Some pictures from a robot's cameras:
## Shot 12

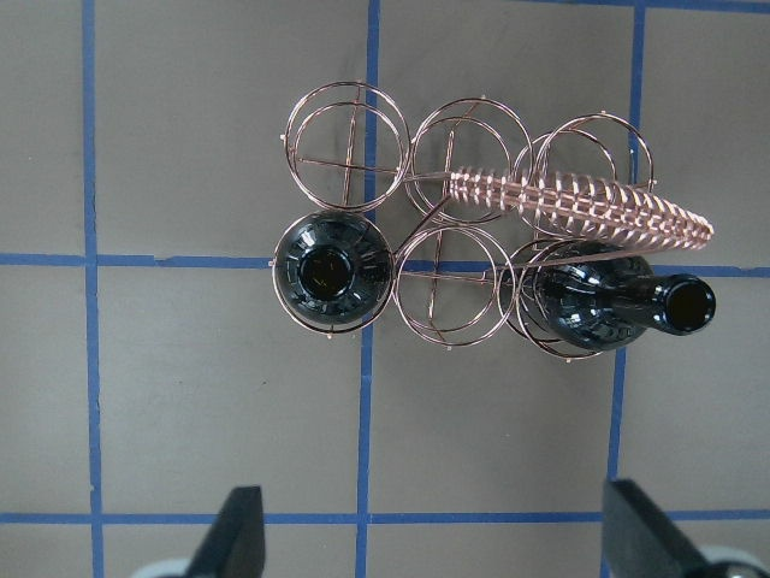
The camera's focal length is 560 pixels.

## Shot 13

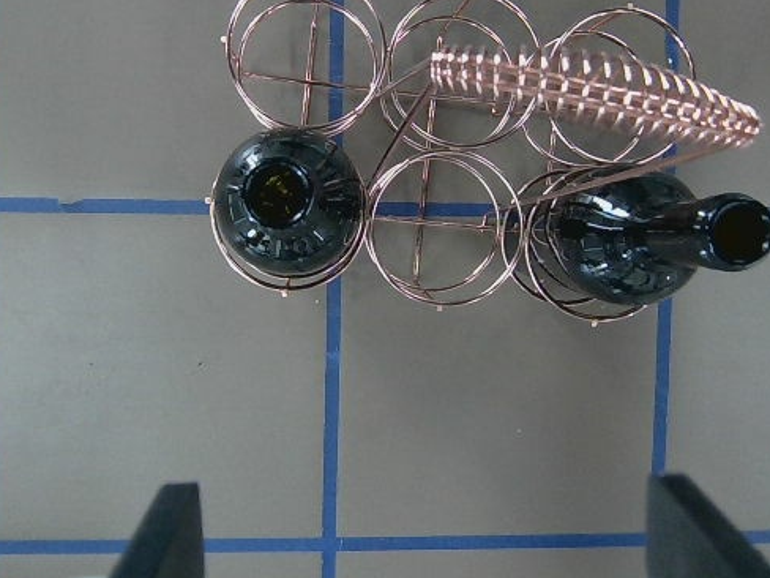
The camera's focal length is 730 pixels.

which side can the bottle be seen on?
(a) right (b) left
a
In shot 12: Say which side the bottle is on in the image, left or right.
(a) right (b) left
a
